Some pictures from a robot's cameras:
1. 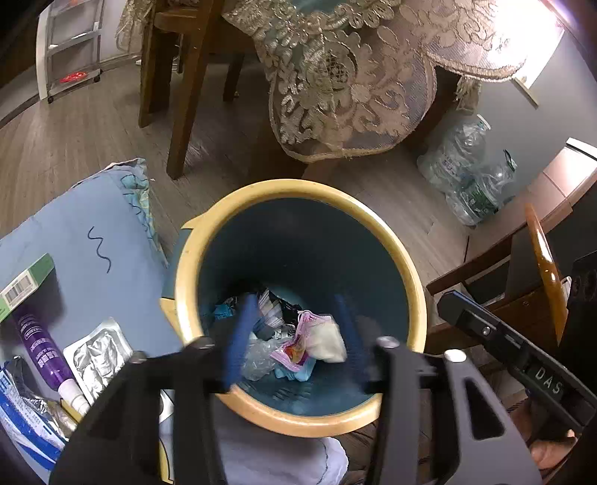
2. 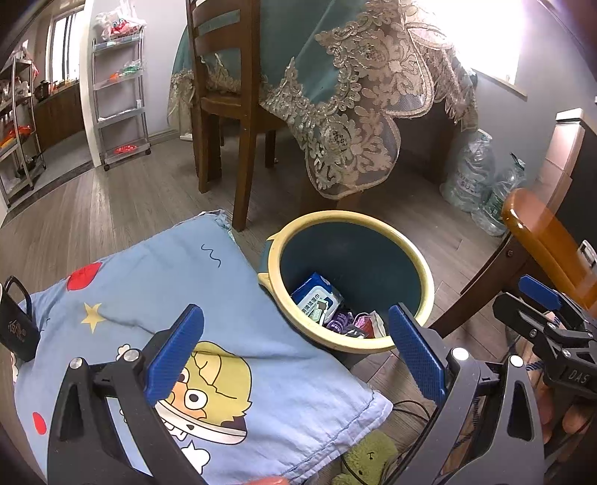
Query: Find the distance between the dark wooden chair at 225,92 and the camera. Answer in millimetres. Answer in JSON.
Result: {"answer_mm": 585}
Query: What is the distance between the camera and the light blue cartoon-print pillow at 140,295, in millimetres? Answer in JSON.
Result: {"answer_mm": 275}
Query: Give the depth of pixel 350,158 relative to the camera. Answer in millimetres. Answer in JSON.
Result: {"answer_mm": 367}
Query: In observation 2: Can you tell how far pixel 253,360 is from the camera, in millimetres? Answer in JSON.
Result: {"answer_mm": 241}
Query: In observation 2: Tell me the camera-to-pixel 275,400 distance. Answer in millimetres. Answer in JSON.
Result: {"answer_mm": 208}
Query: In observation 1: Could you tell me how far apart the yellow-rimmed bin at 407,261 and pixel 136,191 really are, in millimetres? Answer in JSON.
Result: {"answer_mm": 363}
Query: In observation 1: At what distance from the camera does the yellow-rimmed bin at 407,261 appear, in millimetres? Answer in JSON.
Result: {"answer_mm": 258}
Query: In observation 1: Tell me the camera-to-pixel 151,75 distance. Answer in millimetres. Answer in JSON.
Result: {"answer_mm": 445}
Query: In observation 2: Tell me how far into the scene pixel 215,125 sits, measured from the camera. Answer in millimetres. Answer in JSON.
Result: {"answer_mm": 785}
